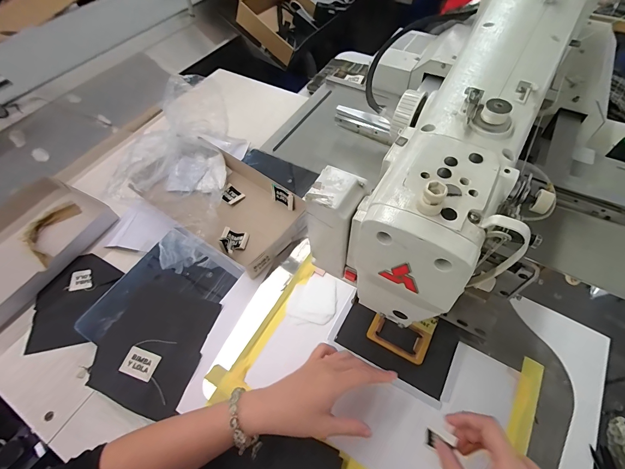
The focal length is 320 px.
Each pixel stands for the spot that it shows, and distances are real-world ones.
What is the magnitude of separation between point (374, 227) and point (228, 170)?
17.61 inches

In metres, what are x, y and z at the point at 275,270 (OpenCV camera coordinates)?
(-0.060, 0.059, 0.517)

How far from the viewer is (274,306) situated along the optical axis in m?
0.483

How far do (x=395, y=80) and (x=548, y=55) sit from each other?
41.1cm

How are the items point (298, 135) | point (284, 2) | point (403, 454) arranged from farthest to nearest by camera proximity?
point (284, 2) > point (298, 135) > point (403, 454)

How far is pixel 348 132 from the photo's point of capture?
73.7 centimetres

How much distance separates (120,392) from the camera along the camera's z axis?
16.65 inches

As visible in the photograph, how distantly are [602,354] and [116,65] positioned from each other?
1346mm

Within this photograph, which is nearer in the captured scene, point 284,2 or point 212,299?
point 212,299

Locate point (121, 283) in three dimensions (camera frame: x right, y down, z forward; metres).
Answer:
(-0.307, 0.079, 0.511)

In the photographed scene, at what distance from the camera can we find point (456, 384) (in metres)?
0.416

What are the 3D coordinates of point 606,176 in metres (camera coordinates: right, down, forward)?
(0.561, -0.110, 0.606)

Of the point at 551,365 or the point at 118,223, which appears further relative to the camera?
the point at 118,223

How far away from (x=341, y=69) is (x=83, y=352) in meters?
1.016

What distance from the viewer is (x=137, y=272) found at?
1.696ft

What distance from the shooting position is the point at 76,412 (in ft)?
1.409

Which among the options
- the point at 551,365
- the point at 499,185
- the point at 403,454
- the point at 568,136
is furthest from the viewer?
the point at 568,136

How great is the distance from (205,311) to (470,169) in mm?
403

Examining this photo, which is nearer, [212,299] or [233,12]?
[212,299]

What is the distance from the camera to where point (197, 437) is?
331 millimetres

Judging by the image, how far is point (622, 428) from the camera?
381mm

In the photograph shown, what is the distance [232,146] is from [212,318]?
0.375 m

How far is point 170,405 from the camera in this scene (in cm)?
40.9
